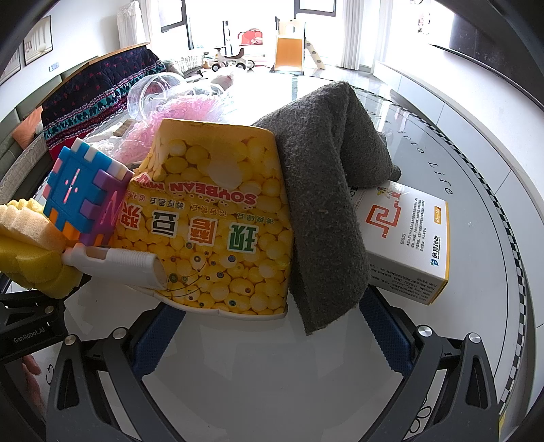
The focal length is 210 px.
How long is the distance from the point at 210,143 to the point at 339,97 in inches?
2.02

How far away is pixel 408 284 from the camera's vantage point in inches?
3.09

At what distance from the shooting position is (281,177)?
0.073 metres

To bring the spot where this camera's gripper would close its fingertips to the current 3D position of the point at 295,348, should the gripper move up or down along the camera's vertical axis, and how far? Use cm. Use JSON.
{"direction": "down", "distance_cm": 2.3}

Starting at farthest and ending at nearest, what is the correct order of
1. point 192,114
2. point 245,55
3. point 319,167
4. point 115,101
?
point 245,55, point 115,101, point 192,114, point 319,167

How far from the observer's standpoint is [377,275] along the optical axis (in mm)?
87

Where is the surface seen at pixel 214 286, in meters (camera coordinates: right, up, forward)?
(-0.022, -0.021, 0.074)

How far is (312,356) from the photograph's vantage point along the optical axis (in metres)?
0.089

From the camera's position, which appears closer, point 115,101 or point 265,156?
point 265,156

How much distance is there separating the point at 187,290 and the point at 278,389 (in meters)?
0.065

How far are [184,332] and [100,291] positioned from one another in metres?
0.074

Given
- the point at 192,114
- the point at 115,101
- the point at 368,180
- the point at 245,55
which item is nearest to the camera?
the point at 368,180

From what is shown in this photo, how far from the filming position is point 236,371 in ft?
0.277

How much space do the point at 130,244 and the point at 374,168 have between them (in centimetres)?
11.6

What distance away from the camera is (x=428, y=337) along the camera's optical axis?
54mm

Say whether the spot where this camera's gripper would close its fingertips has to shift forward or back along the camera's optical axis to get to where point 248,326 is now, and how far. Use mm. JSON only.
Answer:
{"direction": "back", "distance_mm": 30}

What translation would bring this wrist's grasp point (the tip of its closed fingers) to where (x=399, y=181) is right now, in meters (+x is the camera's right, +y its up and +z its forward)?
(0.116, 0.080, 0.034)

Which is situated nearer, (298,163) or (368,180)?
(298,163)

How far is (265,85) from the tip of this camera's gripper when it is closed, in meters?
0.364

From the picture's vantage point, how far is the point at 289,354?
0.090m

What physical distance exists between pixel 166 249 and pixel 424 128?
375 mm

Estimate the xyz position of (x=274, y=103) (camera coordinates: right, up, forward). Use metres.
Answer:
(0.003, 0.181, 0.264)

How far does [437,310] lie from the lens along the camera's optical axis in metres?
0.097

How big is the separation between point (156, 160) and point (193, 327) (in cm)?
8.4

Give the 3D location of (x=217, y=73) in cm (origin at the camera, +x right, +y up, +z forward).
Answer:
(-9.3, 26.1, 27.2)

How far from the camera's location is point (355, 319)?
0.327ft

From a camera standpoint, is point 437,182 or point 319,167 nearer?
point 319,167
